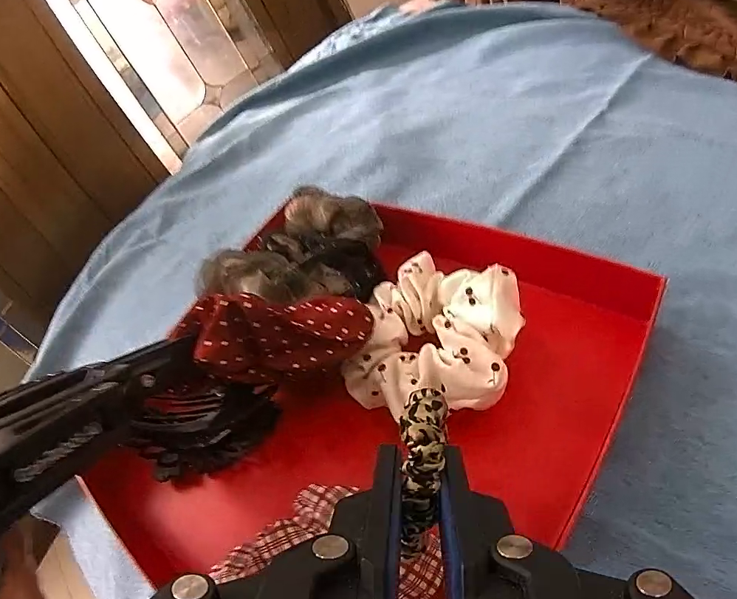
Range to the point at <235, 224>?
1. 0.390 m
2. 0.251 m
1. 0.390 m
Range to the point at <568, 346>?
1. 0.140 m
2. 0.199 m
2. 0.199 m
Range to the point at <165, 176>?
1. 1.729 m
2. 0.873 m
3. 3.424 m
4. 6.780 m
2. 0.873 m
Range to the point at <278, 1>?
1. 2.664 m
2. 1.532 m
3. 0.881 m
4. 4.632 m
3. 0.881 m
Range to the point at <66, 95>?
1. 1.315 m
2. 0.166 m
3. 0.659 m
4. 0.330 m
3. 0.659 m
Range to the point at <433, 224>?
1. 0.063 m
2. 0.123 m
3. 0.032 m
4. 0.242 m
4. 0.242 m
